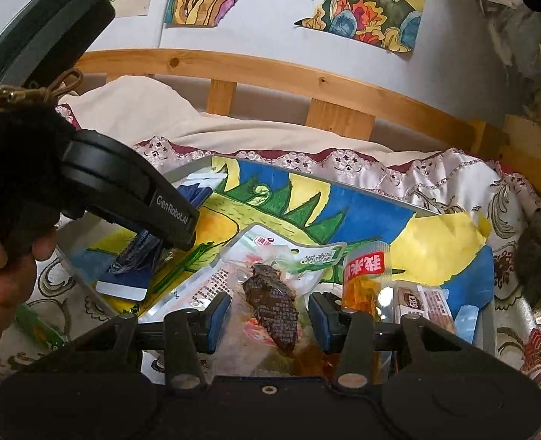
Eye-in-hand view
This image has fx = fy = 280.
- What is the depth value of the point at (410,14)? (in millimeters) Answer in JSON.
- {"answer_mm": 403}
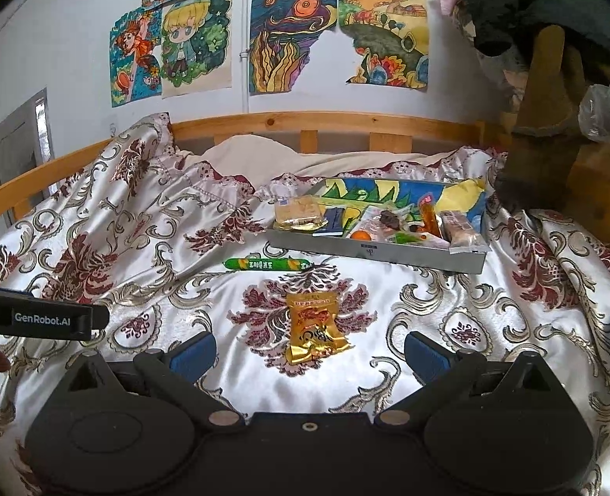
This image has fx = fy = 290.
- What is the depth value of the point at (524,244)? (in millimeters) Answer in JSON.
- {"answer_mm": 344}
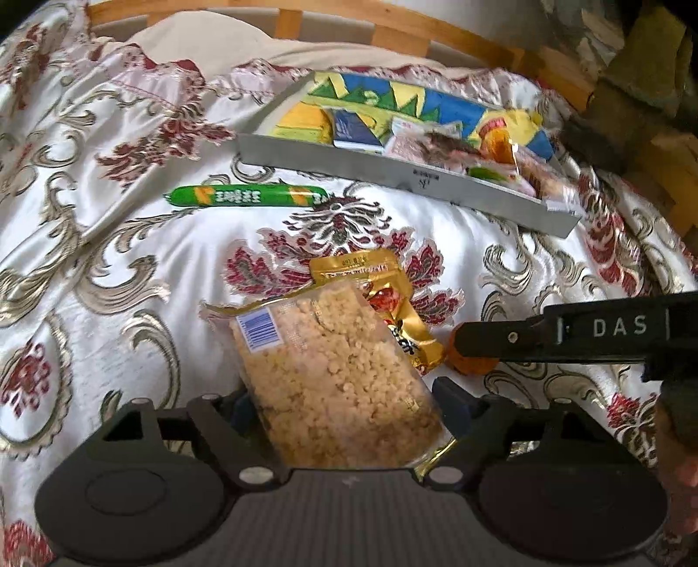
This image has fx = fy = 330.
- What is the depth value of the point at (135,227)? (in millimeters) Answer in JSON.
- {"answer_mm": 195}
